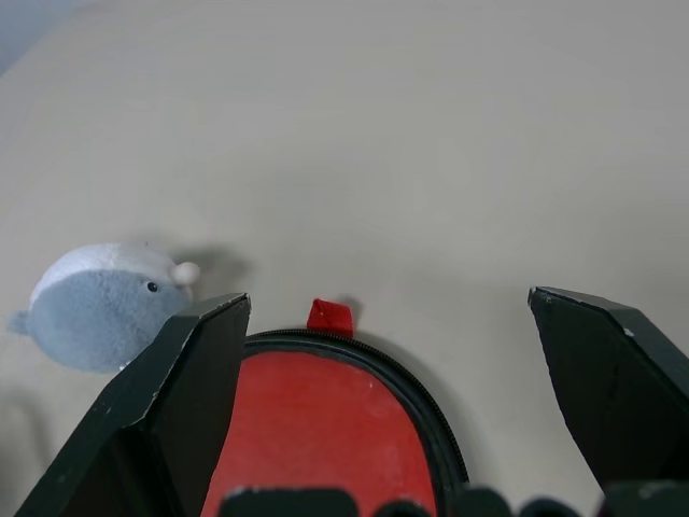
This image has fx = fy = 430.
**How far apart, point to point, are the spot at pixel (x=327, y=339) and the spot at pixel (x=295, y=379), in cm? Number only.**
2.5

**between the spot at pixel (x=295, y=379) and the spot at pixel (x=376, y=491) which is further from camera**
spot at pixel (x=295, y=379)

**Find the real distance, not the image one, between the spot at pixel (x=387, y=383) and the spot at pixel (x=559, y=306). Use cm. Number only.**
11.9

